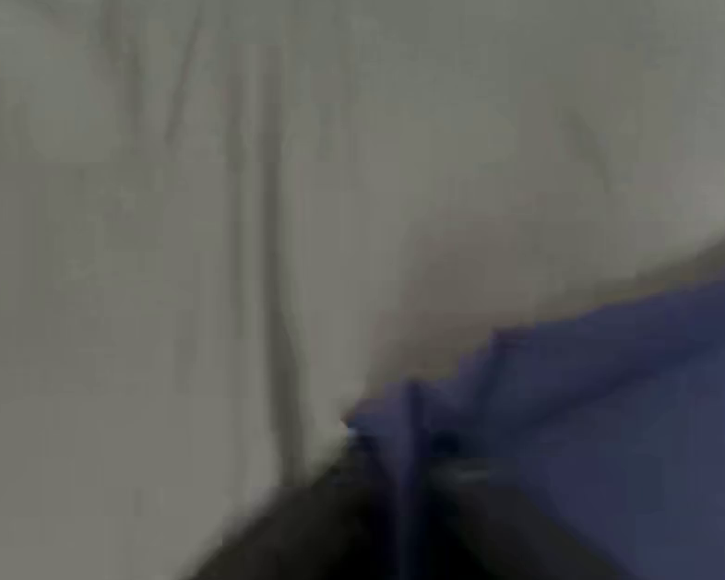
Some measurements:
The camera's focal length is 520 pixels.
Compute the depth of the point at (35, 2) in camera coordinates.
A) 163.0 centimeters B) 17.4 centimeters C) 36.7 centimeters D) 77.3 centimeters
B
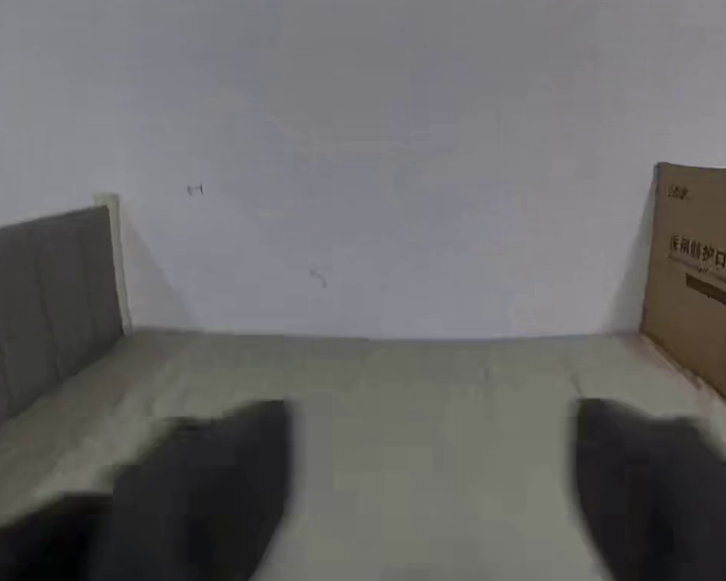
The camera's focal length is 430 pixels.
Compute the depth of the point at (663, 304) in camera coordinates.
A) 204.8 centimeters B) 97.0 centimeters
B
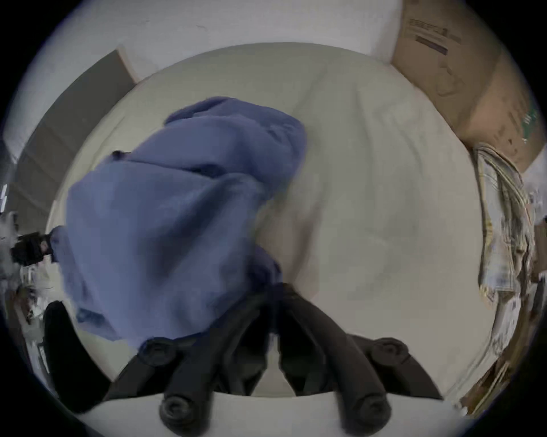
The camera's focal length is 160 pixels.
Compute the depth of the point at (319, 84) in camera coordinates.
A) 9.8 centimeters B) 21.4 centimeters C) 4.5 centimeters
B
